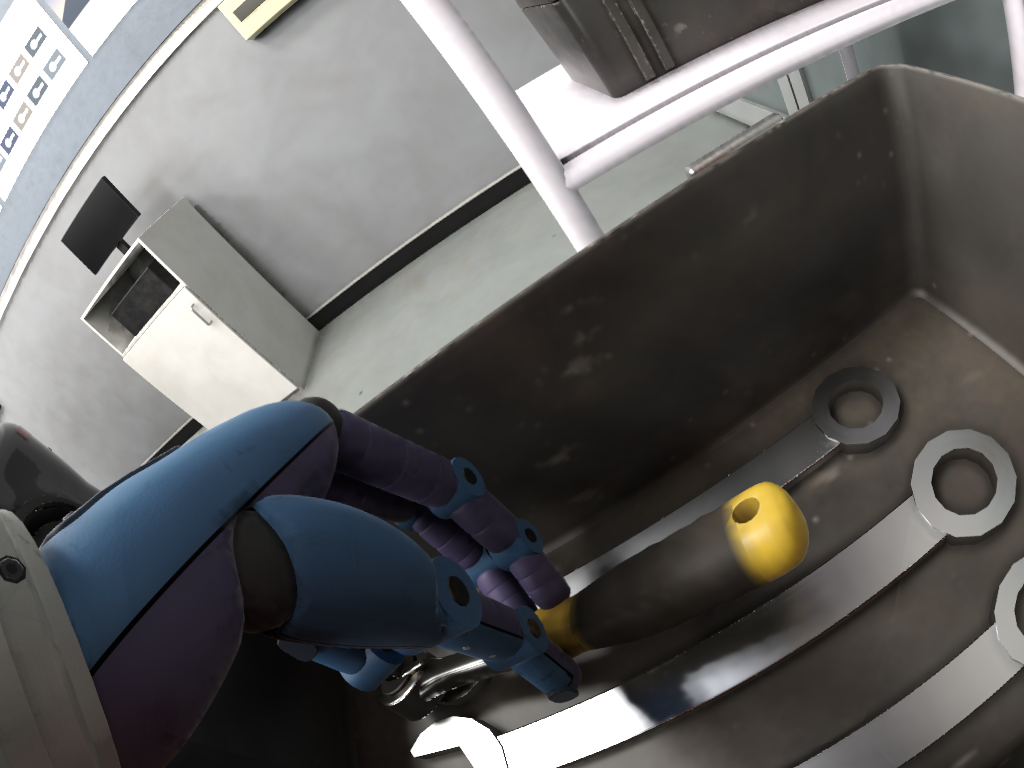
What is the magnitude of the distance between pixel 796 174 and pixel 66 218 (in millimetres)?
3426

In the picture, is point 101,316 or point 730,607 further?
point 101,316

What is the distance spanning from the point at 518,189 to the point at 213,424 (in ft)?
6.748

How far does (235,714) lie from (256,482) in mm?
184

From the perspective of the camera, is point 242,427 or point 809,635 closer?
point 242,427

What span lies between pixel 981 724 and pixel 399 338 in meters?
2.213

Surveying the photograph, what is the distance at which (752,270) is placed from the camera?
18.2cm

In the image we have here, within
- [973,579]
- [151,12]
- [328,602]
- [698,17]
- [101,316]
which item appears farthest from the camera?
[101,316]

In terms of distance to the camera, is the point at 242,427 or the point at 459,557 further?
the point at 459,557

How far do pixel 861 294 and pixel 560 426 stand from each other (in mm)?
156

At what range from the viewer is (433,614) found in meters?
0.106

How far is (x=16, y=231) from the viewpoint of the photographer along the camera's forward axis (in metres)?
2.011

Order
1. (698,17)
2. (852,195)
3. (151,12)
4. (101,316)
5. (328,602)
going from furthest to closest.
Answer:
(101,316) → (151,12) → (698,17) → (852,195) → (328,602)

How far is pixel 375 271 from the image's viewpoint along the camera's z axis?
2.703 metres

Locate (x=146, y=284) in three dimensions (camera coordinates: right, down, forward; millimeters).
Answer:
(-1722, -469, 1975)

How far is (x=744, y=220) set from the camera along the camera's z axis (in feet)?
0.555

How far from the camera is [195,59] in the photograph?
1797 millimetres

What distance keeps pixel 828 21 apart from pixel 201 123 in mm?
2653

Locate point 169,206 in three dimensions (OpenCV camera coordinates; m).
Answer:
(-1.841, -0.954, 2.234)

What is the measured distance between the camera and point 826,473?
187 millimetres

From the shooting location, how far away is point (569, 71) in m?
0.580

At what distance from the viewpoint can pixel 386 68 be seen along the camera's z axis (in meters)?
2.042

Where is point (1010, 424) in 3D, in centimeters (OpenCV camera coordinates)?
(20.6, 1.7, 14.2)
